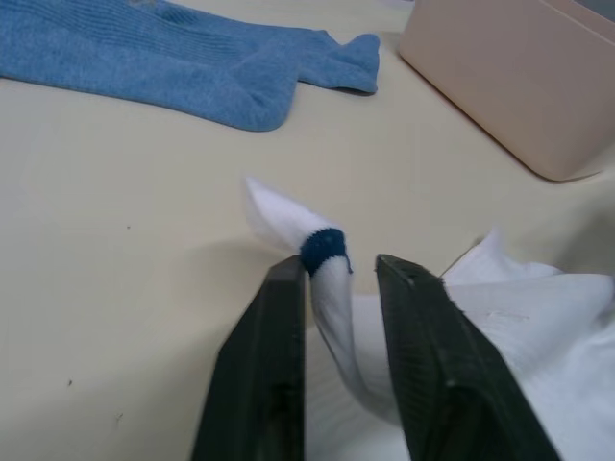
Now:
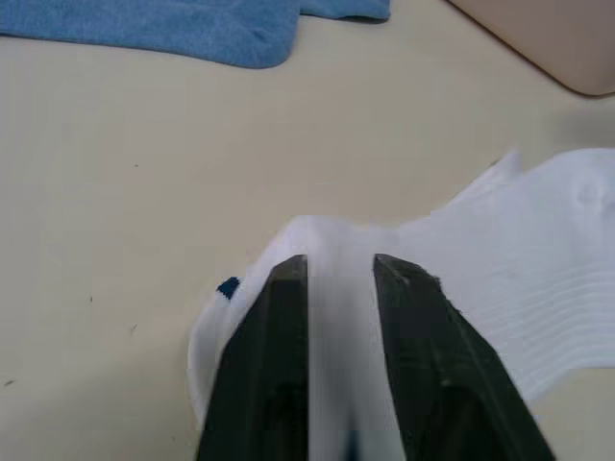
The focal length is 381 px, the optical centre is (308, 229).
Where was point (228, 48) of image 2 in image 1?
[227, 109]
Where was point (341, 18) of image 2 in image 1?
[333, 88]
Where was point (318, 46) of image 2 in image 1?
[312, 113]
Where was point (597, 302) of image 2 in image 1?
[580, 390]
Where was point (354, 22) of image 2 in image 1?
[344, 92]
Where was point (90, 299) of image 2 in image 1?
[73, 384]
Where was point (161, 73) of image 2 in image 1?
[158, 128]
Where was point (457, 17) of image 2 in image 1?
[435, 96]
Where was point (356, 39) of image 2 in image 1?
[347, 110]
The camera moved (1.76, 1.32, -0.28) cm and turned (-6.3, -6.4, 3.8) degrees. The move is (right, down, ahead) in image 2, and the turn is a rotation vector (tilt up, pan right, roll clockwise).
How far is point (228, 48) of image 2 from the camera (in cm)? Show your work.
Same point in image 1: (227, 109)
Lens distortion: small
With the camera's turn undone = (227, 109) rotated by (6.3, 6.4, -3.8) degrees = (259, 68)
Parallax in x = 259 - 228 = 31 px
Pixels from centre = 259 - 308 = -49 px
Depth = (focal length * move right - pixels from centre * move ahead) / parallax = (381 * 1.76 - (-49) * (-0.28)) / 31 = (670.56 - 13.72) / 31 = 656.84 / 31 = 21.2 cm
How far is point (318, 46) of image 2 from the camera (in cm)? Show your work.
Same point in image 1: (312, 113)
Lens distortion: small
With the camera's turn undone = (312, 113) rotated by (6.3, 6.4, -3.8) degrees = (346, 63)
Parallax in x = 346 - 318 = 28 px
Pixels from centre = 346 - 308 = 38 px
Depth = (focal length * move right - pixels from centre * move ahead) / parallax = (381 * 1.76 - 38 * (-0.28)) / 28 = (670.56 - (-10.64)) / 28 = 681.2 / 28 = 24.3 cm
